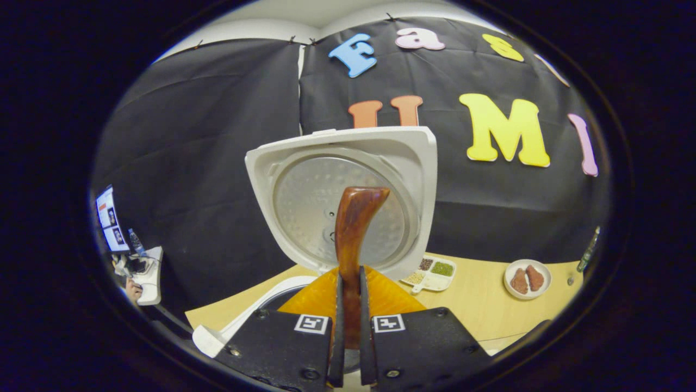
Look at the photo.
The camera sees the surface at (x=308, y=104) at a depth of 699mm.
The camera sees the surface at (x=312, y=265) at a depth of 201mm.
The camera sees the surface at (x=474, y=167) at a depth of 465mm.
